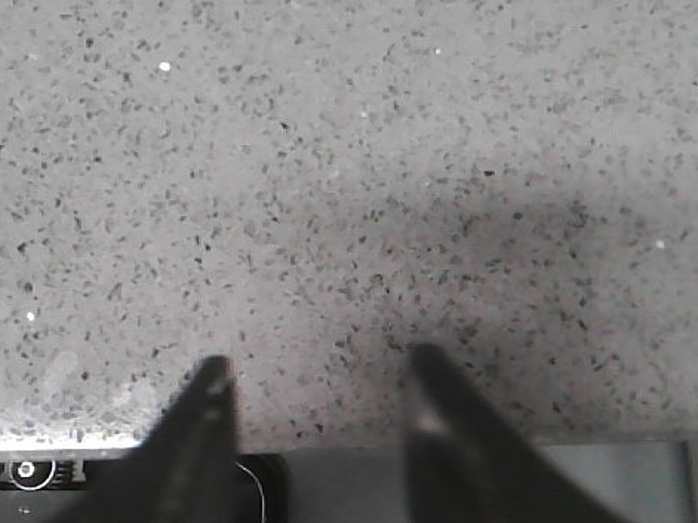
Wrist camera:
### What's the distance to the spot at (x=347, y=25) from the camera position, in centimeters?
~21.5 cm

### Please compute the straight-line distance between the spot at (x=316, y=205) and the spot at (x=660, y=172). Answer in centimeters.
~10.1 cm

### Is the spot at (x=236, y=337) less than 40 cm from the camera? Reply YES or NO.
YES

